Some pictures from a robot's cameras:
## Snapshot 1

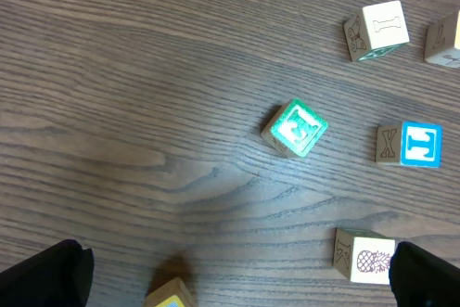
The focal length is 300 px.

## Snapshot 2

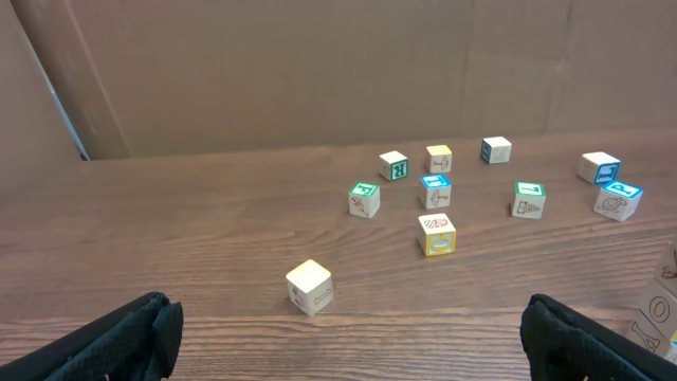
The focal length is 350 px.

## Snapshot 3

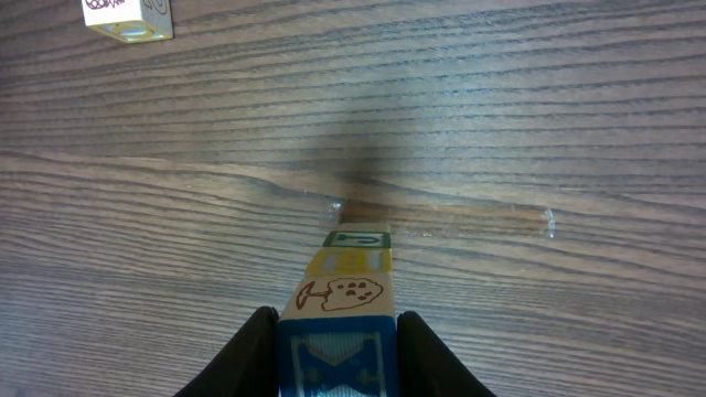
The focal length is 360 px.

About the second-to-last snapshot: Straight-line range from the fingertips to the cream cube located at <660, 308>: 25.1 centimeters.
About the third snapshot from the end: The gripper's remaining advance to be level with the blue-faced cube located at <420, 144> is 12.0 centimeters.
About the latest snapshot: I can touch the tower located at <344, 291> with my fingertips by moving 0.1 centimeters to the left, 1.0 centimeters up and 0.3 centimeters forward.
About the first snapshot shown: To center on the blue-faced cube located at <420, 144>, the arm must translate right.
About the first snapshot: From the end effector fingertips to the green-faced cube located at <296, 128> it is 12.6 centimeters.
